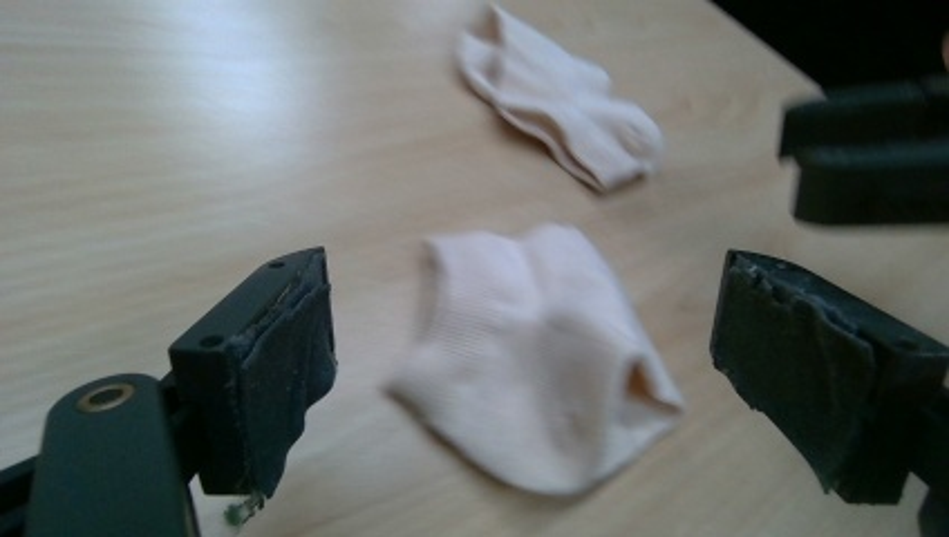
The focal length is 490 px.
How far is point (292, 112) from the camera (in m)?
0.211
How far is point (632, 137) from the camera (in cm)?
26.4
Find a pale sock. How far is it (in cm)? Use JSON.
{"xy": [531, 377], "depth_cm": 16.2}
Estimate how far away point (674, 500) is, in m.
0.156
